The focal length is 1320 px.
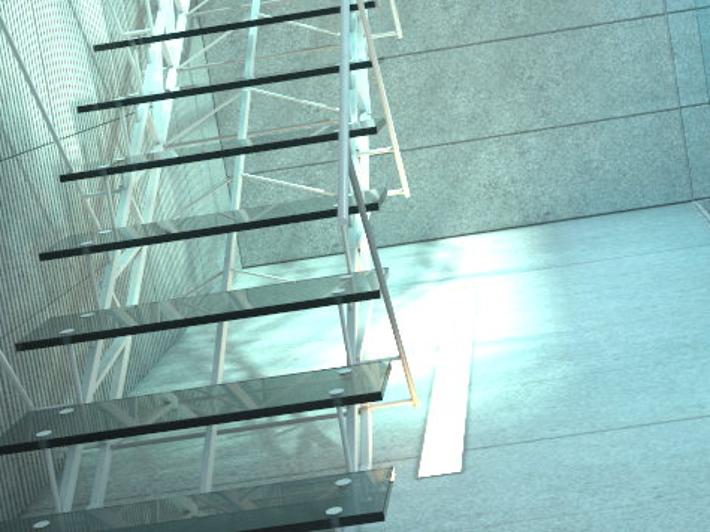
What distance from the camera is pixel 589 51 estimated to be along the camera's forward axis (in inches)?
216

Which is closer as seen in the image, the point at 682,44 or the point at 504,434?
the point at 504,434

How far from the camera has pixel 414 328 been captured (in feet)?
14.2

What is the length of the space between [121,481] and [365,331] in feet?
2.32

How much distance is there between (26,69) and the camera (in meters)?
3.35

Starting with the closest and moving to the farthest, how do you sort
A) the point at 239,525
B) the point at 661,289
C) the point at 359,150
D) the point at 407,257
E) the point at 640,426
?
1. the point at 239,525
2. the point at 640,426
3. the point at 359,150
4. the point at 661,289
5. the point at 407,257

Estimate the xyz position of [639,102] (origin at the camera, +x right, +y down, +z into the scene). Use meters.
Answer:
(1.20, -0.69, 5.50)

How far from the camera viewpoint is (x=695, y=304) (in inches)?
157

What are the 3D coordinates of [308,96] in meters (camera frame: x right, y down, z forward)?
(-0.20, -0.72, 5.65)

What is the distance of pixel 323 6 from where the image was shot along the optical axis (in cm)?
557

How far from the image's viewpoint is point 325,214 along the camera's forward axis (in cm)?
318

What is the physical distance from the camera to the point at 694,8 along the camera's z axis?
4522mm

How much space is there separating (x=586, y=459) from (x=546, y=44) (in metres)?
2.92

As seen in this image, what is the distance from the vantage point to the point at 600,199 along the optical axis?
561cm

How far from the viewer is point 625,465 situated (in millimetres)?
2855

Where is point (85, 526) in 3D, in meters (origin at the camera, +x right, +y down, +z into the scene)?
(-0.53, 0.51, 2.78)

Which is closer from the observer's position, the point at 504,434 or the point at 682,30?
the point at 504,434

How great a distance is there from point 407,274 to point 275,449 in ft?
6.06

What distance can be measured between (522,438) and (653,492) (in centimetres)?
49

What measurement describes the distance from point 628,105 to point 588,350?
2068 mm

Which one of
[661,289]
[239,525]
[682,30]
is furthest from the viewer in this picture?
[682,30]

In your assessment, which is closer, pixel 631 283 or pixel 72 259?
pixel 72 259

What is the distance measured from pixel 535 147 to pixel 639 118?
0.45 m
